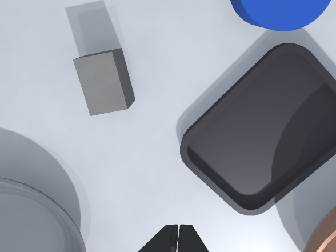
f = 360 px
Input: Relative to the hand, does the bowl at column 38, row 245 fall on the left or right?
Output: left
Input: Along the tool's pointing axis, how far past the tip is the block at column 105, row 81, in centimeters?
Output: 12.1 centimeters
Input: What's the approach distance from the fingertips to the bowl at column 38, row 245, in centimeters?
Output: 15.0 centimeters
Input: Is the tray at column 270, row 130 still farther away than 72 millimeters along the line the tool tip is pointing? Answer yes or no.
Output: yes
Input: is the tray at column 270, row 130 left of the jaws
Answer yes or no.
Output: no
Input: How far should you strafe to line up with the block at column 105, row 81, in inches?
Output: left by 2.2 inches
